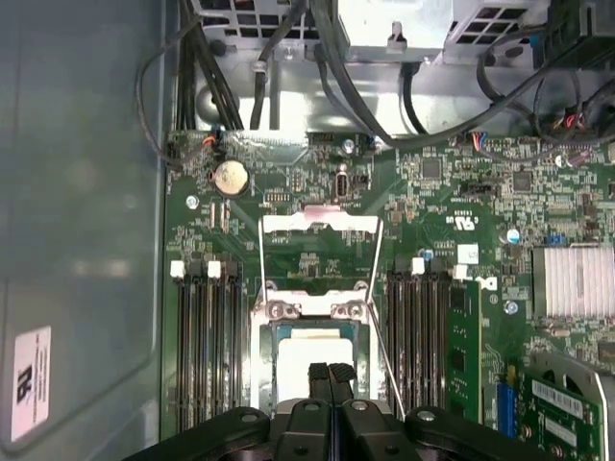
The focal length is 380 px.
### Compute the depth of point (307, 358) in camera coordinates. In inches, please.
8.6

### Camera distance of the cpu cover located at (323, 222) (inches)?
9.0

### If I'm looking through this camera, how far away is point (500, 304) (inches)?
9.2

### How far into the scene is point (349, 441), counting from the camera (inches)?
4.0

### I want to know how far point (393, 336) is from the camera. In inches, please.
8.9

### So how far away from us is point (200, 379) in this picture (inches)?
8.8

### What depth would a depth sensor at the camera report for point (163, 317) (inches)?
8.8

